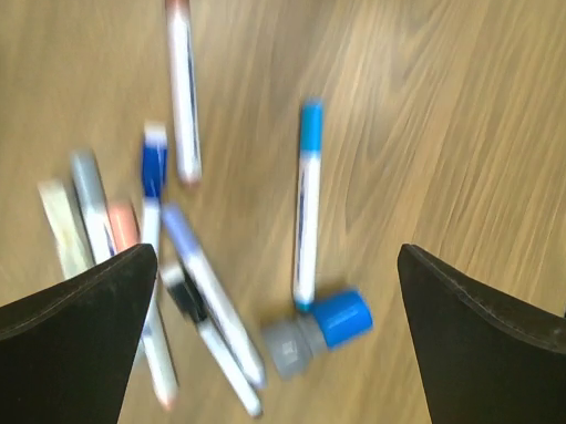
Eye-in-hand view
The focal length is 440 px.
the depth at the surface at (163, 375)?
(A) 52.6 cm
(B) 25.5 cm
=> B
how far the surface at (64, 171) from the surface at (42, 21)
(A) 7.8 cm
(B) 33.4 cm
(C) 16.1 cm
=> A
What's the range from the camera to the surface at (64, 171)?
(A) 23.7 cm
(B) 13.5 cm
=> A
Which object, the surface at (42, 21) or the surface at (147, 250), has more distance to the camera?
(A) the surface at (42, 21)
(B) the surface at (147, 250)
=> A
